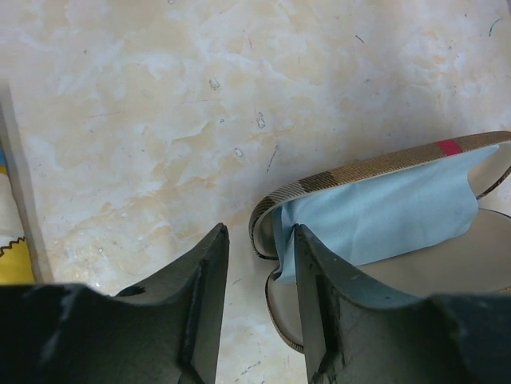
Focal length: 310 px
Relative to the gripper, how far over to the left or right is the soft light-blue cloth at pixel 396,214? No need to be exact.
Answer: 3 inches to the right
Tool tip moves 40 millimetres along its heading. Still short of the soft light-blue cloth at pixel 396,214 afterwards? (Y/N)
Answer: N
